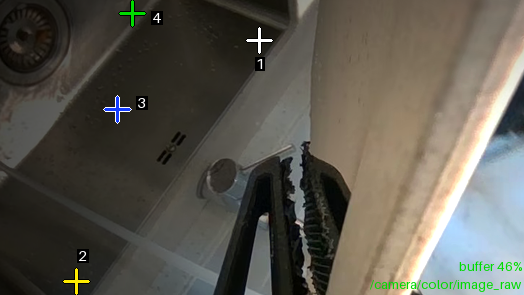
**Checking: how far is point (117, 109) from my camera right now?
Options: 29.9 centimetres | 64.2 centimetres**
64.2 centimetres

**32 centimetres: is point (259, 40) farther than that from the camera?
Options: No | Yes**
Yes

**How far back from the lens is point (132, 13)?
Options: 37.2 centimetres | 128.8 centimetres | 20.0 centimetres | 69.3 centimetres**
69.3 centimetres

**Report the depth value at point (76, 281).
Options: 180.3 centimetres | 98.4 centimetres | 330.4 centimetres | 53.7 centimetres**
53.7 centimetres

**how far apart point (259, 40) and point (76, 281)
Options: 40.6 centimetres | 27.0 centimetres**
40.6 centimetres

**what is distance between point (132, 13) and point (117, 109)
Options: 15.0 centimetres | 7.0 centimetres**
15.0 centimetres

